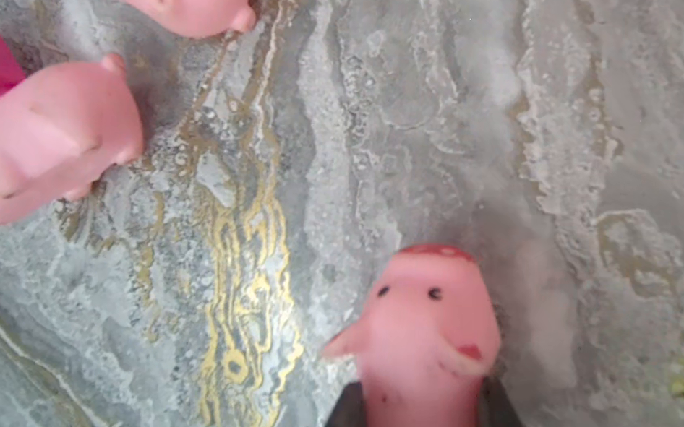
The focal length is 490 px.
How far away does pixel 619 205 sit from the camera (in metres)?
0.114

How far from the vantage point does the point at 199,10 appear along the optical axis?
0.413 feet

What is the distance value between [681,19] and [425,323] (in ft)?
0.311

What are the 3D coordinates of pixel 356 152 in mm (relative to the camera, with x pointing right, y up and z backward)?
(5, 16, -134)

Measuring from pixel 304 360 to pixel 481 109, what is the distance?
79 millimetres

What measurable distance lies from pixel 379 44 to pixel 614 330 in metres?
0.092

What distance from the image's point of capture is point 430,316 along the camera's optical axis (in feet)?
0.309

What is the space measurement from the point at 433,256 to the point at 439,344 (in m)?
0.017

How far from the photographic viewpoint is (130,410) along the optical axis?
0.158 metres

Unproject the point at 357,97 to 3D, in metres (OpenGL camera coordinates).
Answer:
(0.005, 0.030, -0.133)

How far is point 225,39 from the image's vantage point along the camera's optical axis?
5.69 inches

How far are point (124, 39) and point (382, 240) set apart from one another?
9.8cm

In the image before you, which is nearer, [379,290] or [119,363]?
[379,290]

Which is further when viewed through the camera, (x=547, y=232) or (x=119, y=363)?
(x=119, y=363)

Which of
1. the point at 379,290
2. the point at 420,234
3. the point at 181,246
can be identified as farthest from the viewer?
the point at 181,246

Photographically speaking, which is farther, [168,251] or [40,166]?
[168,251]

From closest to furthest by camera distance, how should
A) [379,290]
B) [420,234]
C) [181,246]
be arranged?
[379,290], [420,234], [181,246]

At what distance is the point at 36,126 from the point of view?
129mm

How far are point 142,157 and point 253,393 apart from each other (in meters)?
0.071

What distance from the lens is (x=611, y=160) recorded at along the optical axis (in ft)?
0.373

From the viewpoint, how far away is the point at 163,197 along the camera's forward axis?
15.3 centimetres

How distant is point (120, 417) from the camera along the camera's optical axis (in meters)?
0.159

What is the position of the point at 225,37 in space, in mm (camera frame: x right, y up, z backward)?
(-34, 49, -145)
